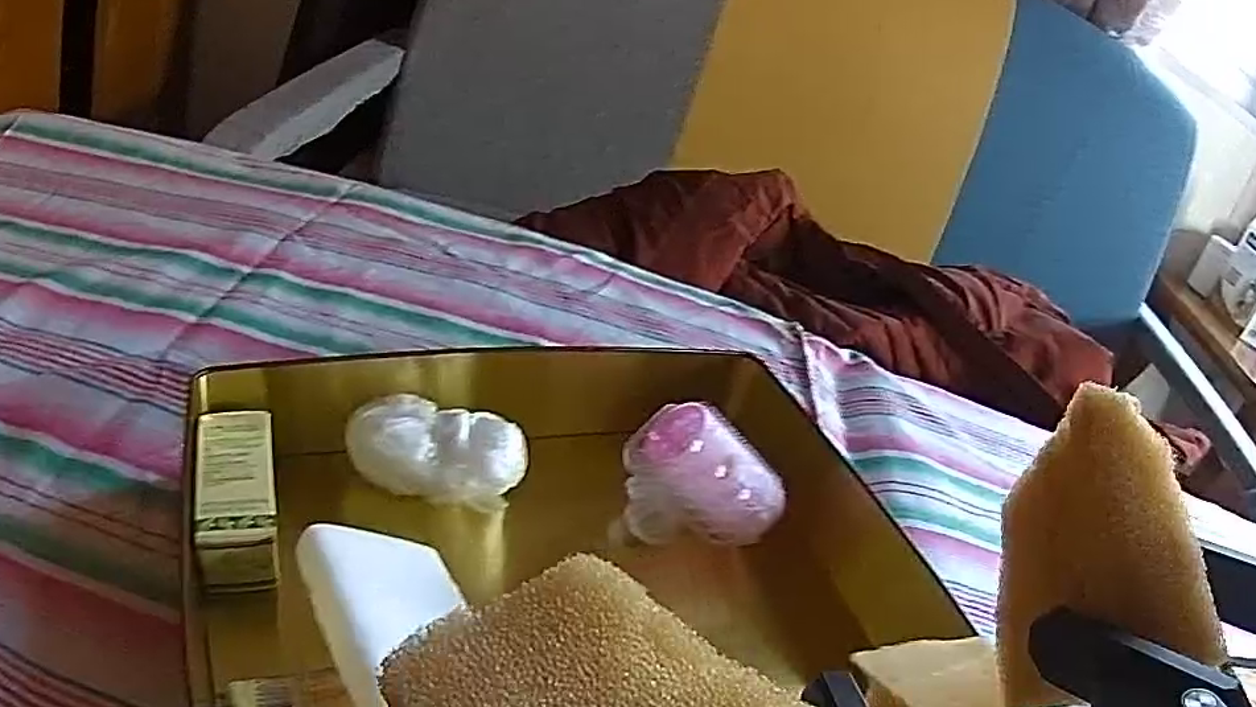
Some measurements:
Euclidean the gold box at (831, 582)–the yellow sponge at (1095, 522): 8.4 inches
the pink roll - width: 2.6 inches
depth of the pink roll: 12.8 inches
